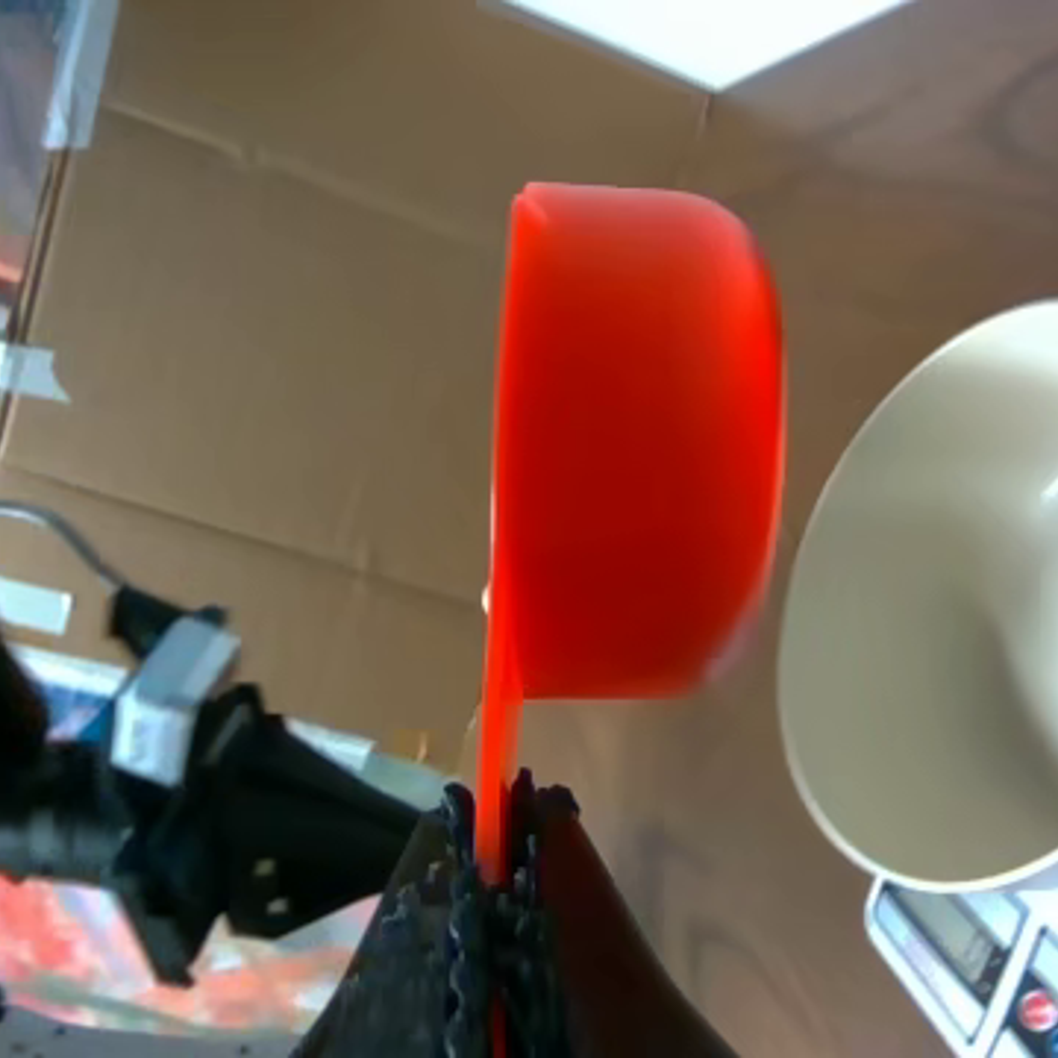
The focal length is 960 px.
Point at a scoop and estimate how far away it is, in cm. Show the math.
Location: (642, 336)
Opposite edges: (496, 531), (771, 545)
Span in pixels = √((771 − 496)² + (545 − 531)²) = 275 px
Physical span ≈ 2.6 cm
Distance from the camera = focal length × physical span ÷ span in pixels = 960 × 2.6 ÷ 275 = 9.1 cm
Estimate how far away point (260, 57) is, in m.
0.933
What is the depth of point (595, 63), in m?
0.956
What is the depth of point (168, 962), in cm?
33.6
